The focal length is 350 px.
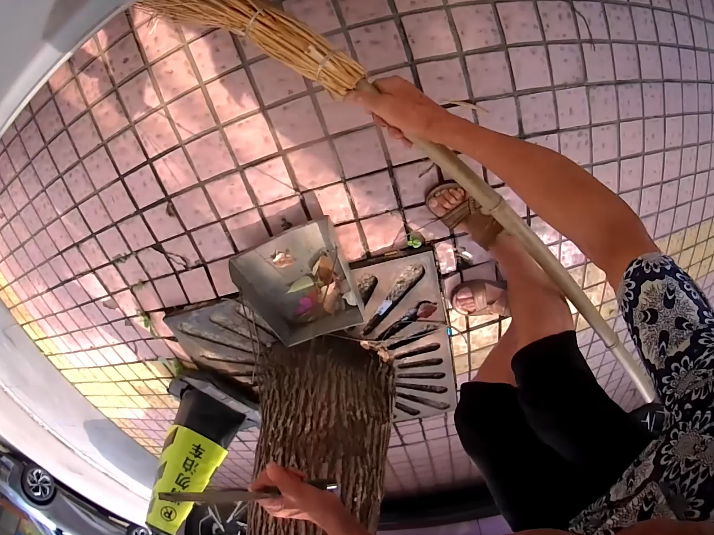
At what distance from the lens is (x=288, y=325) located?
0.911 metres

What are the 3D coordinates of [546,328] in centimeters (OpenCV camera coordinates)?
(27.7, 8.9, 44.4)

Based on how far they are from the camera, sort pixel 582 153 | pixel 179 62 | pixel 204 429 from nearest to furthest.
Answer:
pixel 179 62 → pixel 582 153 → pixel 204 429

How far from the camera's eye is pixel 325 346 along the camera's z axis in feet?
3.168

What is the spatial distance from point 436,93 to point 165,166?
2.097 feet

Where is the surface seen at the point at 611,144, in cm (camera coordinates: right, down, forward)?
(68.3, -31.9, 69.2)

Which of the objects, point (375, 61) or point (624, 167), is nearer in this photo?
point (375, 61)

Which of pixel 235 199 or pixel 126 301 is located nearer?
pixel 235 199

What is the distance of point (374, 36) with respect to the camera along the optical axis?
0.575 meters

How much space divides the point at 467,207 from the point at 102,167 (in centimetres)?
91.2

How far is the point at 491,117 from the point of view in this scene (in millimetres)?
675

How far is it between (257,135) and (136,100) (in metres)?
0.317

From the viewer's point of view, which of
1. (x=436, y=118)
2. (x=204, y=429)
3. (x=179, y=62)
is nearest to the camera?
(x=436, y=118)

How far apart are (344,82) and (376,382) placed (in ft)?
2.695

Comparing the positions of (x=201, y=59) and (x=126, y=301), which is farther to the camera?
(x=126, y=301)

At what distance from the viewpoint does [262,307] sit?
875 millimetres

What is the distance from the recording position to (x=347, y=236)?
2.711ft

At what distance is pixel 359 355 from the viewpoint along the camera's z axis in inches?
39.28

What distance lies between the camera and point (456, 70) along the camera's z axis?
2.021 ft

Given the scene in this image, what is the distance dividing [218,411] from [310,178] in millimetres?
821

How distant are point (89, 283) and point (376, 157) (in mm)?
997

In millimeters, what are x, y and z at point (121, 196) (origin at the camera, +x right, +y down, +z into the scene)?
(-617, -186, 741)

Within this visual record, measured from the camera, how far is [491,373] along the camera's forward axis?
0.549 meters
